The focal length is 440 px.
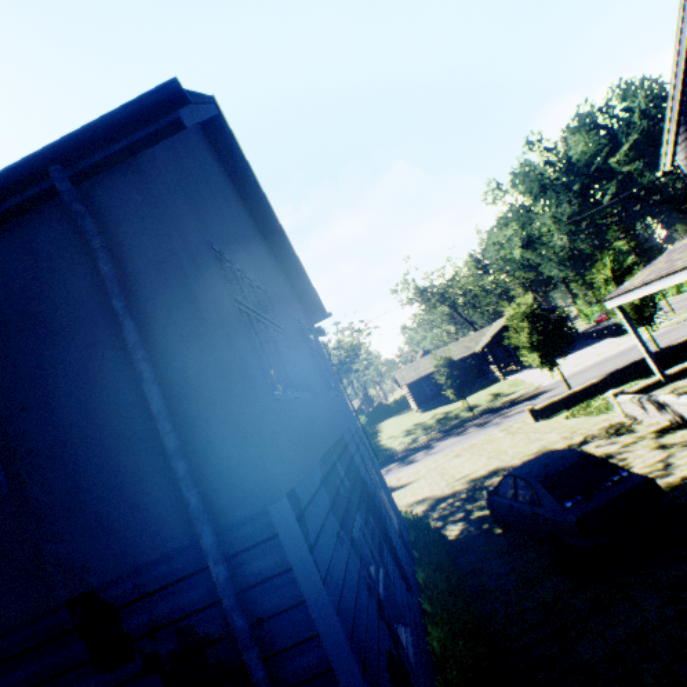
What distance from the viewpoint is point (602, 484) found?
8.52 metres

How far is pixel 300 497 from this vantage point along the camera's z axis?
12.9 ft

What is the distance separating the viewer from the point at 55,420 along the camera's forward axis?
3621 mm

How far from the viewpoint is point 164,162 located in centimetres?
472

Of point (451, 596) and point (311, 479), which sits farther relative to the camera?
point (451, 596)

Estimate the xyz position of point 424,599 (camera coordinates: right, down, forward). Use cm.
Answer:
(147, 475, 867)

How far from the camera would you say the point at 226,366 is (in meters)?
3.59

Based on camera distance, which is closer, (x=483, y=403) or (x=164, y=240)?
(x=164, y=240)

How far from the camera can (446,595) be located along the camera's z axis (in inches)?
329

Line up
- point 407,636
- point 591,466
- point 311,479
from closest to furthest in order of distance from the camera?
point 311,479 → point 407,636 → point 591,466

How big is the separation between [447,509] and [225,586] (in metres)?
13.4

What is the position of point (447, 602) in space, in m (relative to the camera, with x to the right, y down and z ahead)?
(1.79, 4.51, 8.18)

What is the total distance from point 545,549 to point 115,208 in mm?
10384

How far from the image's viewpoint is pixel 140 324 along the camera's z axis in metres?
3.65

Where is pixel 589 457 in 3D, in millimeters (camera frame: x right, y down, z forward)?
(4871, 2233, 9281)

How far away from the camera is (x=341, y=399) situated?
11895mm

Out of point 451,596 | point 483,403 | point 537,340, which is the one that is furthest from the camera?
point 483,403

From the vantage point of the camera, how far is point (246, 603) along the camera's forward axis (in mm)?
3349

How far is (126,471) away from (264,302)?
386cm

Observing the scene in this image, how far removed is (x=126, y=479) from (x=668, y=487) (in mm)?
11110

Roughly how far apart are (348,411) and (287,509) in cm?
879

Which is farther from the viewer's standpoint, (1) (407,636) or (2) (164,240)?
(1) (407,636)

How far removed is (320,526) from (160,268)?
2.73 m
